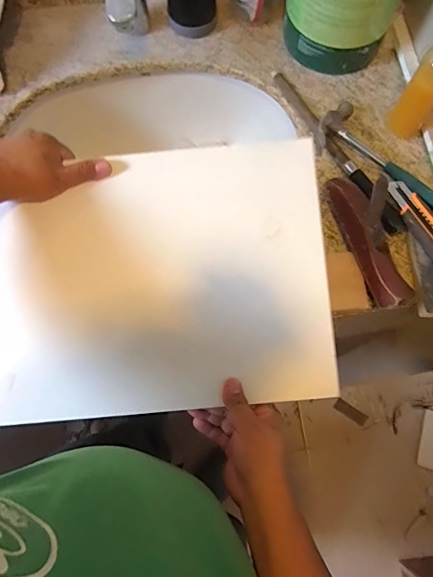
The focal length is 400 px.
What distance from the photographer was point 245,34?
667mm

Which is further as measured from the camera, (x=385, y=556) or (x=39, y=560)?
(x=385, y=556)

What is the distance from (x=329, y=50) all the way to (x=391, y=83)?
0.13 m

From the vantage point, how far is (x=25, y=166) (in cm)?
43.3

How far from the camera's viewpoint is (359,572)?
1.19 metres

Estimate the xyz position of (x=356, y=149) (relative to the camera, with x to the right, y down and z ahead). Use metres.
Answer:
(0.214, -0.213, 0.601)

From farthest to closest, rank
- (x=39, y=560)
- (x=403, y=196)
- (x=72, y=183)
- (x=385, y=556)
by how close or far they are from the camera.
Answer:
(x=385, y=556)
(x=403, y=196)
(x=72, y=183)
(x=39, y=560)

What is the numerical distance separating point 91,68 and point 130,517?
648mm

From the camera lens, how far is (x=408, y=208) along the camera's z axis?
53.8 cm

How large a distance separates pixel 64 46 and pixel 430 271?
682 mm

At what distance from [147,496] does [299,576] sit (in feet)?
0.53

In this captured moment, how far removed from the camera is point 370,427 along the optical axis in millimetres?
1337

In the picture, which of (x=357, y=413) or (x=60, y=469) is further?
(x=357, y=413)

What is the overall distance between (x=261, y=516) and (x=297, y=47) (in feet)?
2.15

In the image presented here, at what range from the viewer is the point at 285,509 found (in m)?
0.38

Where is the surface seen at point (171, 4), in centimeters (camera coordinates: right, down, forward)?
(-7.0, -45.0, 63.9)

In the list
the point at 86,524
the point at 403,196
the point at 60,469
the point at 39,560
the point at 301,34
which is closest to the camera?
the point at 39,560

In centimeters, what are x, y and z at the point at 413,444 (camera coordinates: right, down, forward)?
(65.9, 51.9, 130.4)

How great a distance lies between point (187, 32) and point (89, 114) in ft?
0.70

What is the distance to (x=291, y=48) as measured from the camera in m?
0.64

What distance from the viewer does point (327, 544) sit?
1.23m

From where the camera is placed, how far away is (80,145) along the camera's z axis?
0.68 meters

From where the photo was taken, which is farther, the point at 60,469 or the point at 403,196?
the point at 403,196
